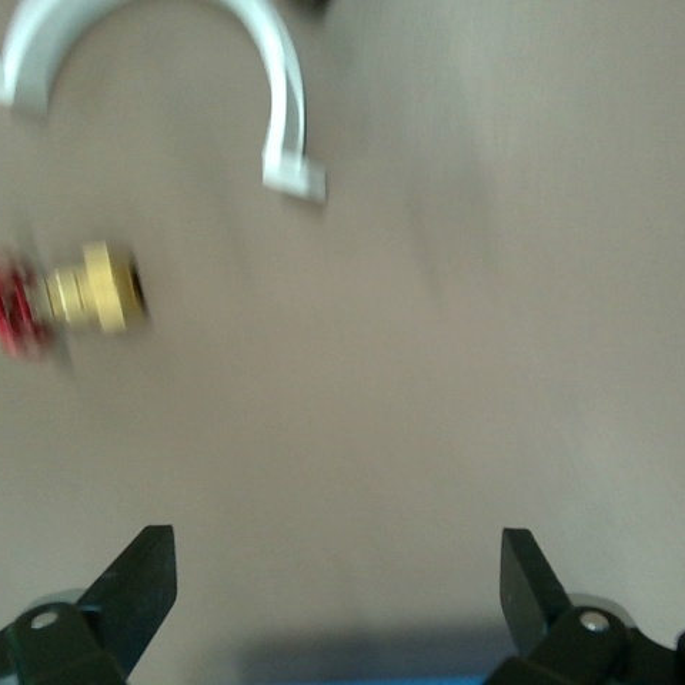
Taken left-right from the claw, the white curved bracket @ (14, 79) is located 178 millimeters to the left.
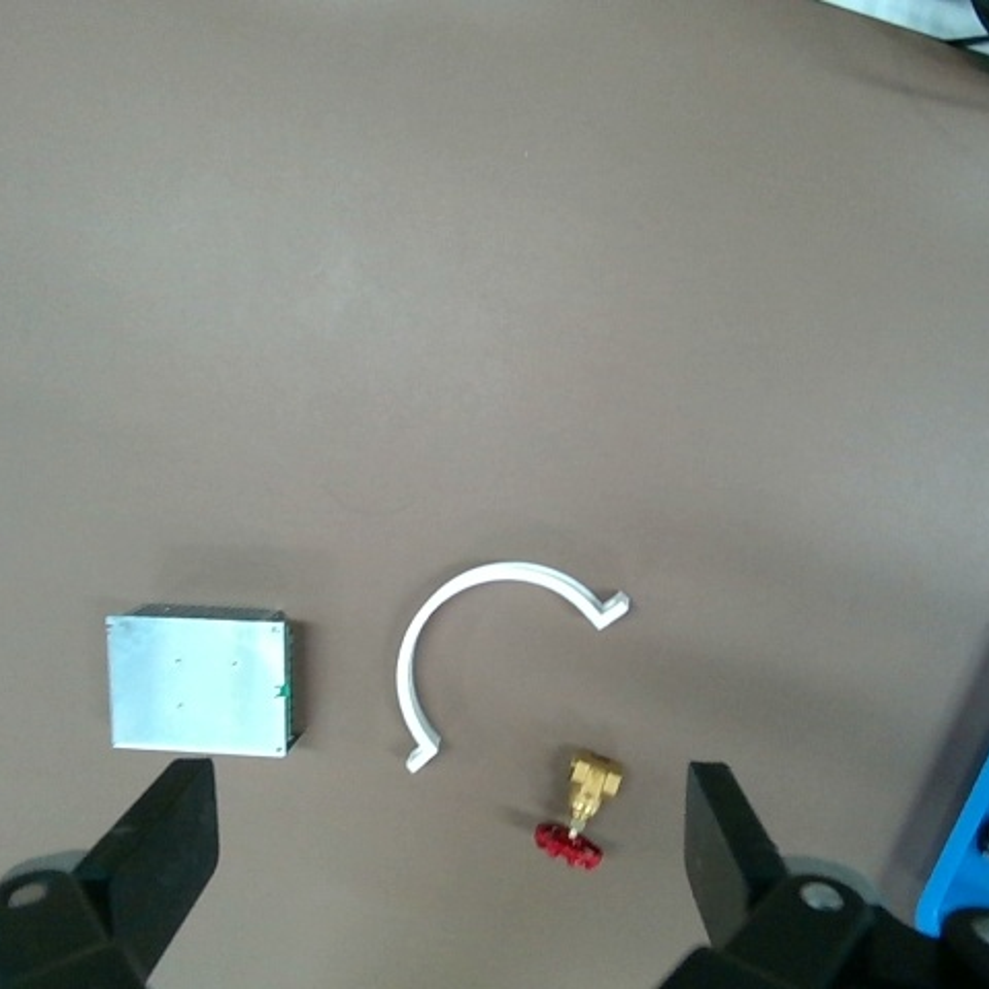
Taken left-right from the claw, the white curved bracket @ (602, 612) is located 80 millimeters to the right.
